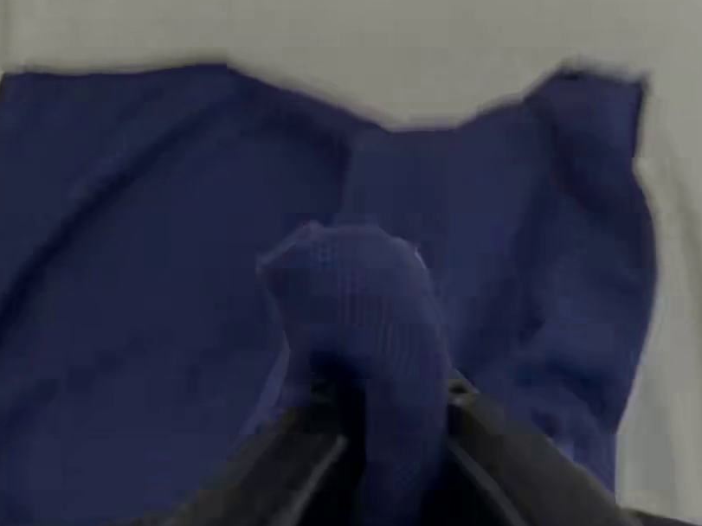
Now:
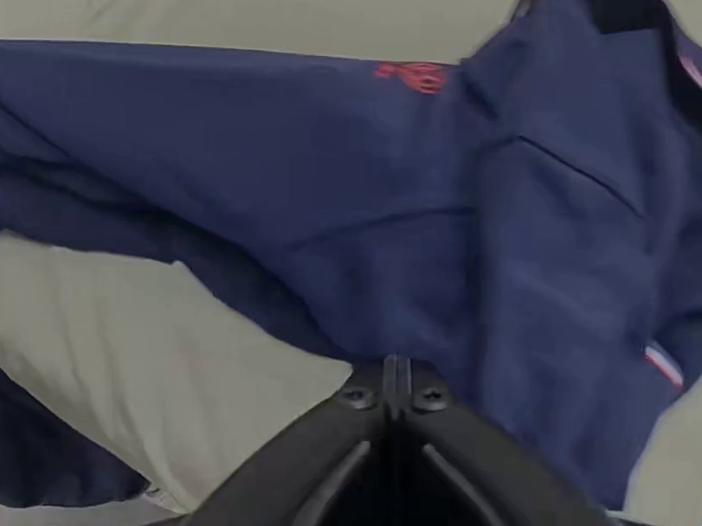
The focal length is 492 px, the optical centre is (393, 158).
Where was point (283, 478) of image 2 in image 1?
on the gripper
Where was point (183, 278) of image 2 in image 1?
out of view
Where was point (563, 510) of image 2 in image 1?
on the gripper
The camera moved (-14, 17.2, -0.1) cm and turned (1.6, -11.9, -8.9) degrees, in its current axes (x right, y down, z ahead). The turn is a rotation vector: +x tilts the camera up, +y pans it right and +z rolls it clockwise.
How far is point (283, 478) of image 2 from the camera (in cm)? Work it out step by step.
Same point in image 1: it moves with the camera, so can't triangulate
Depth by eye ≈ 6.5 cm
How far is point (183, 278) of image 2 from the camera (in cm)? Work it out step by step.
Same point in image 1: out of view, so can't triangulate
Depth by eye ≈ 23.9 cm
